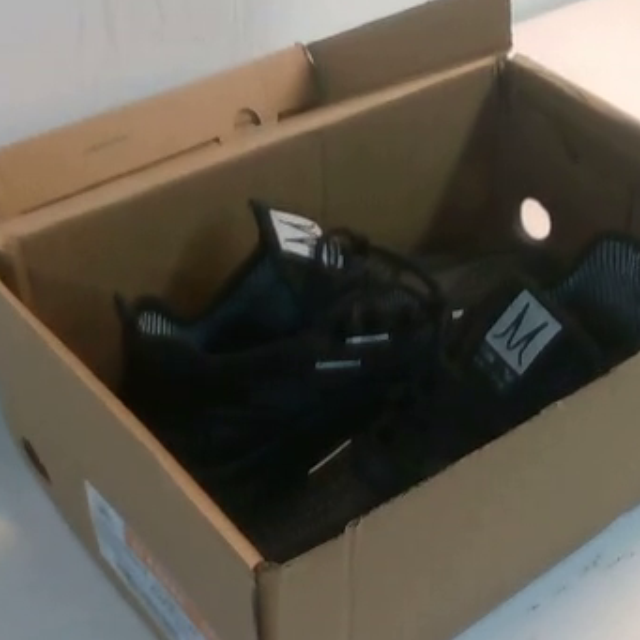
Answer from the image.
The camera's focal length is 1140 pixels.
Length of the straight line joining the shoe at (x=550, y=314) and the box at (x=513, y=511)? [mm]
84 millimeters

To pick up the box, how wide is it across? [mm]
338 millimeters

